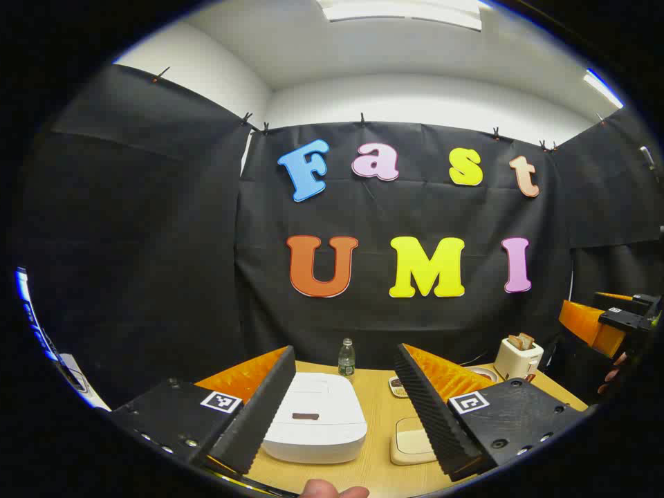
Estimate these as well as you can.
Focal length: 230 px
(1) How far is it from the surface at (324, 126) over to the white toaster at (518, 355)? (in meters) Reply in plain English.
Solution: Roughly 1.533 m in a straight line.
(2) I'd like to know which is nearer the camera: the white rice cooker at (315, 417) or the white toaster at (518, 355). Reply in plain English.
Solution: The white rice cooker is in front.
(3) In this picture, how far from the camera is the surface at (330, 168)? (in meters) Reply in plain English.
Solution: It's about 1.056 m away.
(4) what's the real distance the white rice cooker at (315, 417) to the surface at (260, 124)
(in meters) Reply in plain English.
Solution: Best guess: 1.763 m.
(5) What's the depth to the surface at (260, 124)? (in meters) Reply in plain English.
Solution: Somewhere near 1.277 m.
